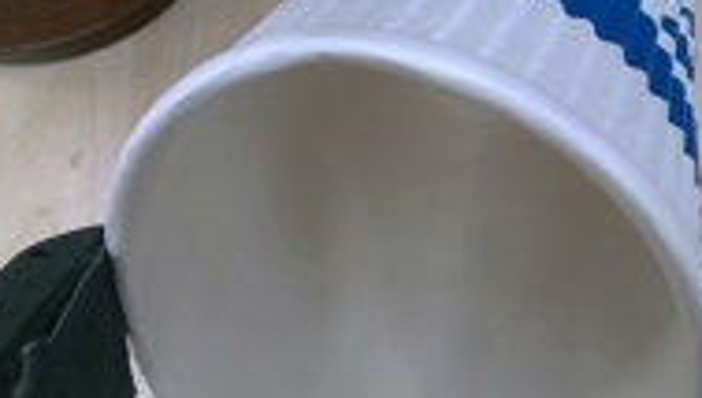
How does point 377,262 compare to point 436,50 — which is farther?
point 377,262

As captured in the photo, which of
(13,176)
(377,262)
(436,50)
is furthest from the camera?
(13,176)

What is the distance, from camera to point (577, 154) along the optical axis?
0.066 metres

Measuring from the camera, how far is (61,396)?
7.6 cm

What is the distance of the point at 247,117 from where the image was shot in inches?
3.41

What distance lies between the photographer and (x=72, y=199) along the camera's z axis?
0.196 m

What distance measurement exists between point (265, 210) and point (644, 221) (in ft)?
0.141

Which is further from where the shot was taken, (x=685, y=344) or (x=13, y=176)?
(x=13, y=176)

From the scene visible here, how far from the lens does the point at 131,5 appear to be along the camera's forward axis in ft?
0.644

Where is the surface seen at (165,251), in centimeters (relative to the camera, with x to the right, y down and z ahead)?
(-2.1, 0.6, 8.9)

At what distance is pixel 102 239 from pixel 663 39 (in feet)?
0.209

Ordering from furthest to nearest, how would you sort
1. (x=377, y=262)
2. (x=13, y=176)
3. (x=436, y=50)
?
(x=13, y=176) → (x=377, y=262) → (x=436, y=50)

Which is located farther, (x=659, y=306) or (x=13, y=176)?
(x=13, y=176)

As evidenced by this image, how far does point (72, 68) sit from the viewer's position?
0.203m

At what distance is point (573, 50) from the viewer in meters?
0.072

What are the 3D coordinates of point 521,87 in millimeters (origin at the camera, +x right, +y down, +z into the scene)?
(14, -9, 65)

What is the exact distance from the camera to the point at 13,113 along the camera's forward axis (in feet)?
0.657

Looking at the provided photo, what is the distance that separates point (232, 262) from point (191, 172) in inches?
0.53

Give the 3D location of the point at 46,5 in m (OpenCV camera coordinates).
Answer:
(-0.074, -0.047, 0.195)

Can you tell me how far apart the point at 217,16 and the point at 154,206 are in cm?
13.1

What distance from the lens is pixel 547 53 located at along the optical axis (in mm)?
70

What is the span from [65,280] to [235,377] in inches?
1.03
